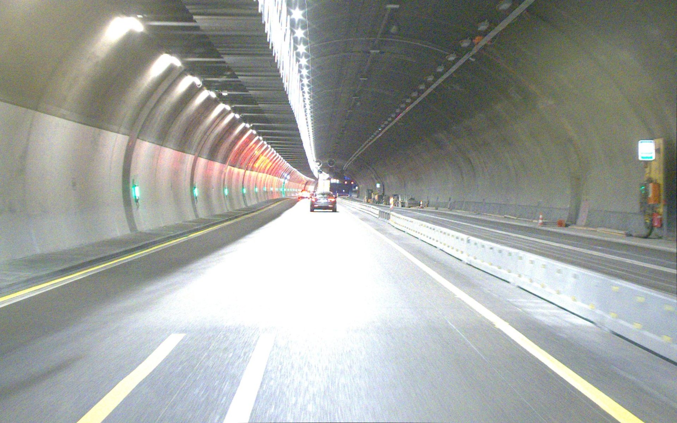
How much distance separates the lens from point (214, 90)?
46619 millimetres

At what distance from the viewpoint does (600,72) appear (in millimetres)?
39344

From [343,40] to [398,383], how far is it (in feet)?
144

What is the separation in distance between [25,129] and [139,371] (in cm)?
1490

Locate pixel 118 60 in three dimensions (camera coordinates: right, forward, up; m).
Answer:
(-5.20, 28.89, 3.49)

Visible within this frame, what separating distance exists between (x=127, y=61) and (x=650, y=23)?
1342 cm

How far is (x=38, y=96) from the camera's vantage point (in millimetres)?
24163

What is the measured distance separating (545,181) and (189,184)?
18285mm

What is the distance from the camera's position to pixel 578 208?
51.9 m

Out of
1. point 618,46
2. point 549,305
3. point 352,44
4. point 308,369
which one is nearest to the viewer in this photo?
point 308,369

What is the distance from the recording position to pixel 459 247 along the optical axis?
27.5 meters

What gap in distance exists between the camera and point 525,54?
149 ft

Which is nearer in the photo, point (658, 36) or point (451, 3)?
point (658, 36)

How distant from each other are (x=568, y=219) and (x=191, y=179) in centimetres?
1651

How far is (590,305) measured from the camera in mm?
14346

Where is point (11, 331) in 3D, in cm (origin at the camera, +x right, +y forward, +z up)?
(-341, 1269, -130)

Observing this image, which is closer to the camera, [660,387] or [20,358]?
[660,387]

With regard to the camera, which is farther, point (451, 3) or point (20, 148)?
point (451, 3)

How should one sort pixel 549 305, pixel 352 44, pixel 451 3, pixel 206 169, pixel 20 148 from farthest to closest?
pixel 206 169
pixel 352 44
pixel 451 3
pixel 20 148
pixel 549 305

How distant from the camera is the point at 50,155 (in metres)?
26.4

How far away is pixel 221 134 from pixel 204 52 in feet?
84.6

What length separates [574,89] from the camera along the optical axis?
4426 centimetres

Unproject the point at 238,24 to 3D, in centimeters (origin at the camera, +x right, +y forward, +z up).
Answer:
(-229, 2832, 425)
